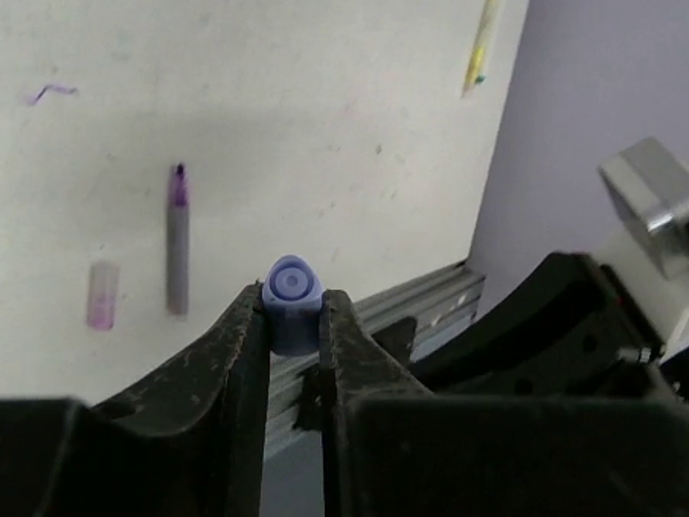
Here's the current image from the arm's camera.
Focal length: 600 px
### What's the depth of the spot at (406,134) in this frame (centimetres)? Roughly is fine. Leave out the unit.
57

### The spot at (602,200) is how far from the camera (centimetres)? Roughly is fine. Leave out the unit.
75

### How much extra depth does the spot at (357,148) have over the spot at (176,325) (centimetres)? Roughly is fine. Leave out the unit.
11

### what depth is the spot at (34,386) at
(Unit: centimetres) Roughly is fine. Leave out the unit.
33

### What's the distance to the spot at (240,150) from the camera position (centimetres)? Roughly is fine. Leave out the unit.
40

